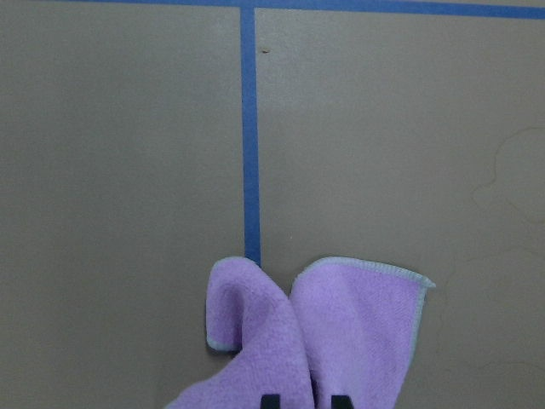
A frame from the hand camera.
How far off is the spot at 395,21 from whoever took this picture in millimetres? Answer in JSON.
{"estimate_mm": 287}
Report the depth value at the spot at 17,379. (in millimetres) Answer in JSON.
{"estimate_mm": 226}
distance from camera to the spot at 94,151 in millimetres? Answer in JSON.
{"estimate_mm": 249}
